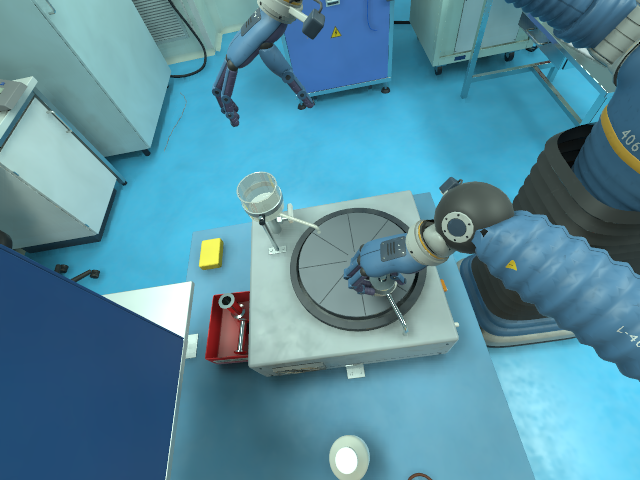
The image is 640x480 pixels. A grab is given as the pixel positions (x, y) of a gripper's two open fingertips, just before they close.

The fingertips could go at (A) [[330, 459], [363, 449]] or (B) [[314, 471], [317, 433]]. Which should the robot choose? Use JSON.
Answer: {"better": "A", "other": "misses"}

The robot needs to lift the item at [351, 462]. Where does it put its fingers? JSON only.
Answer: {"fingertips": [[338, 442], [358, 477]]}

